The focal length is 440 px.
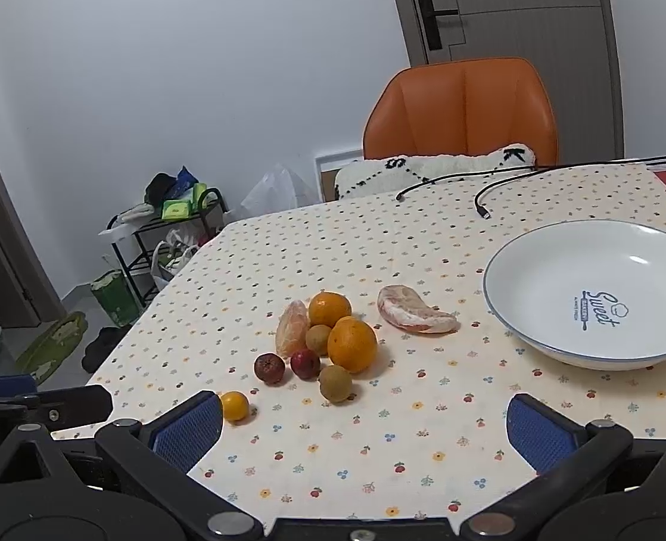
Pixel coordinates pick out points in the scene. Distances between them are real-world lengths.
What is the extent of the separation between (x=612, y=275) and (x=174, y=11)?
80.10 inches

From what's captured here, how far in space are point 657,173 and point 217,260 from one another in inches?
26.50

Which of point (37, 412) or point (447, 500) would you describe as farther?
point (447, 500)

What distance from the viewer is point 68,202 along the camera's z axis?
2311mm

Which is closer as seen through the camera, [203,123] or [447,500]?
[447,500]

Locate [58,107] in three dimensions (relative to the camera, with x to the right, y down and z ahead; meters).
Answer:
(-1.533, -0.912, 2.013)

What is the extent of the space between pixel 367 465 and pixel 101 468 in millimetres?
222

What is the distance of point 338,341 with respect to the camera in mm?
344

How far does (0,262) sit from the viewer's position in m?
2.34

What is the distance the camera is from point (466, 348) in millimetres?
340

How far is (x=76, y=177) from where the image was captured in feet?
7.26

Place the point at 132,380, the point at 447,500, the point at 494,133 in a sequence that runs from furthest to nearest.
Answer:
the point at 494,133
the point at 132,380
the point at 447,500

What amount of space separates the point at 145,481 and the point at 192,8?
2.10m

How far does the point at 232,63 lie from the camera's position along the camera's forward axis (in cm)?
178.0

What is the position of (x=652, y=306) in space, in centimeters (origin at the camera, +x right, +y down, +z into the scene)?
(26.4, 2.7, 30.0)

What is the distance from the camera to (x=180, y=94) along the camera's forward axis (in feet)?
6.20

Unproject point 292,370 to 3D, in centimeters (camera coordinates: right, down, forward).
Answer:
(-3.4, 8.2, 36.0)

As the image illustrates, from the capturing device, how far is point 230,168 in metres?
2.04

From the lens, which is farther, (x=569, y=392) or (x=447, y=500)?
(x=569, y=392)

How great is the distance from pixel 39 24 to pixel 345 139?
1866 millimetres

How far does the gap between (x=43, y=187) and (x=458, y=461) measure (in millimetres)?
2844

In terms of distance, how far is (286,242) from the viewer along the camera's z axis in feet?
2.06

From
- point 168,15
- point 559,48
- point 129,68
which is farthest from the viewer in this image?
point 129,68
